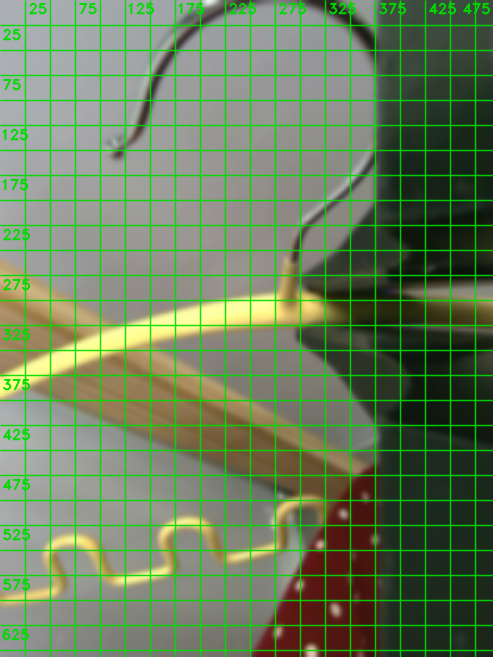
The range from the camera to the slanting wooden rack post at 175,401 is 22.7 cm.
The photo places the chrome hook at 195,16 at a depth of 23.3 cm.
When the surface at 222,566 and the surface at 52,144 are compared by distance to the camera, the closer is the surface at 52,144.
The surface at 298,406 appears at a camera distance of 54.6 cm.
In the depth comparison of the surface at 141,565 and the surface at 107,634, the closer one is the surface at 107,634.
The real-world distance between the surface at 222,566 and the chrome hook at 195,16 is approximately 51.2 cm.
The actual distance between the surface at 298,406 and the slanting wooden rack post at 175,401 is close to 33.9 cm.
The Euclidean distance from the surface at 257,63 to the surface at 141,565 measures 42.4 cm.
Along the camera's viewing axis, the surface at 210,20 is 23.4 cm out.
